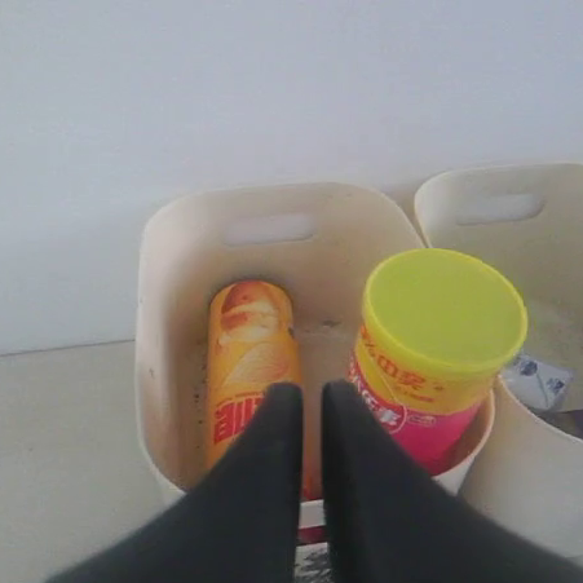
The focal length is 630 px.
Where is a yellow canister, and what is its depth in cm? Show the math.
Location: (246, 363)
Endpoints: (207, 373), (300, 373)
Size in pixels = 300 − 207 = 93 px
True size ≈ 6.4 cm
Depth = focal length × true size / size in pixels = 630 × 6.4 / 93 = 43.4 cm
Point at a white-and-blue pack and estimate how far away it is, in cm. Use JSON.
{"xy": [537, 380], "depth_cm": 43.6}
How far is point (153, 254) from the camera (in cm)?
41.0
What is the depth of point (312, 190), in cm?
45.9
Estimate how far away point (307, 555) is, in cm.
10.2
